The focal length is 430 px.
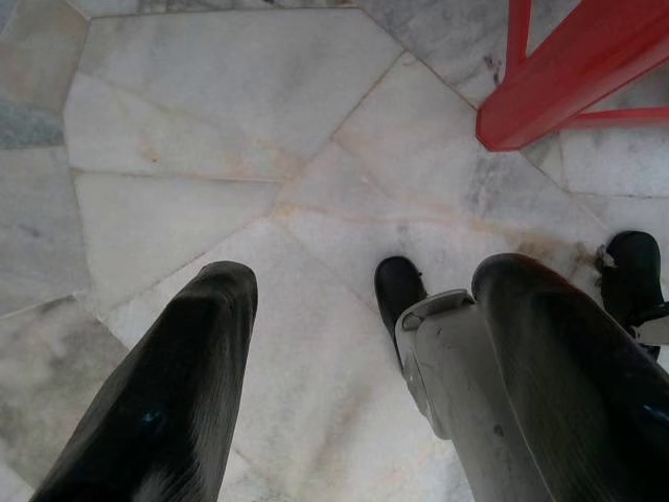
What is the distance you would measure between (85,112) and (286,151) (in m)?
0.324

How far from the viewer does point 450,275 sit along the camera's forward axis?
62.9 centimetres

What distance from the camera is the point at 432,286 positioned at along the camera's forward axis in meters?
0.629

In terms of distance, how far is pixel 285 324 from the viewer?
64.8 centimetres

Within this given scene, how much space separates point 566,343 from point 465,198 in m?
0.584

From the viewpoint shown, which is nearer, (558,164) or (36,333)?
(558,164)

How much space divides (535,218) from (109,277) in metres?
0.657

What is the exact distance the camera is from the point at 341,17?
2.034ft

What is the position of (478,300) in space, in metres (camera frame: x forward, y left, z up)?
(0.104, -0.035, -0.012)

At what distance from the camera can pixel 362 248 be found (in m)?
0.635

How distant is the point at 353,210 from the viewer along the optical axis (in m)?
0.633

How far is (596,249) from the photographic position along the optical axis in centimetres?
61.6

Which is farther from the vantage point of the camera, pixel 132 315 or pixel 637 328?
pixel 132 315

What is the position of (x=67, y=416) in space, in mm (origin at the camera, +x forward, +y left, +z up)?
(692, 441, -273)

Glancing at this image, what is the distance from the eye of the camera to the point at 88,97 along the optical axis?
0.654 m

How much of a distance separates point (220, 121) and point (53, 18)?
308 millimetres

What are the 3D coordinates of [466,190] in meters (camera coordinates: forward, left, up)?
(0.623, -0.191, 0.087)

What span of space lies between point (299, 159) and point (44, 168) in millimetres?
408

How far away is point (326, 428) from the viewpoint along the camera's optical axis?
2.122 ft

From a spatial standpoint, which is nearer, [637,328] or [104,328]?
[637,328]

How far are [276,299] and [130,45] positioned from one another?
0.448 meters
